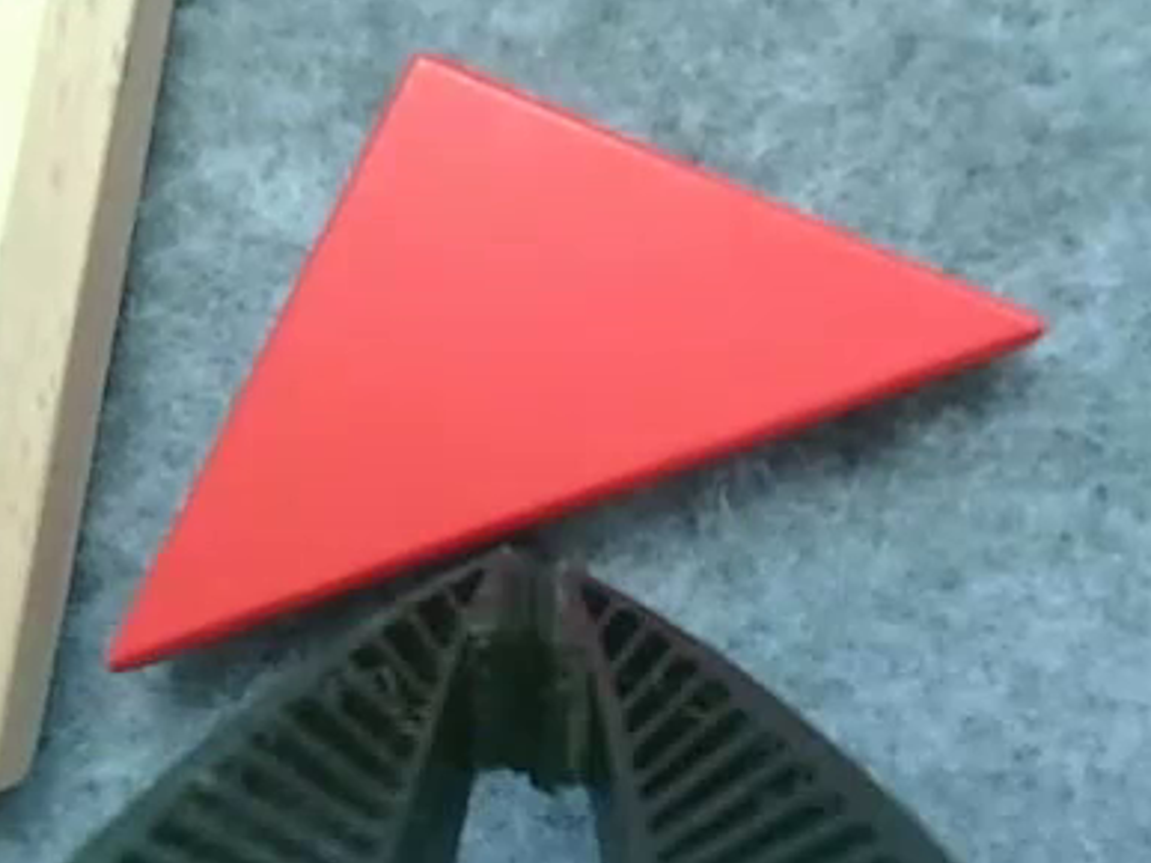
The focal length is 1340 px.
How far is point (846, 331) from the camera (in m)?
0.126
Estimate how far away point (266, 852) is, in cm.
8.7
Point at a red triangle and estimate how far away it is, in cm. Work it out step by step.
Position in the image: (527, 340)
Endpoints: (419, 57), (582, 507)
Size in the image = √((582 − 419)² + (507 − 57)²) = 479 px
Real size ≈ 4.7 cm
Distance = focal length × real size ÷ size in the image = 1340 × 4.7 ÷ 479 = 13.1 cm
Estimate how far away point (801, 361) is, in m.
0.126
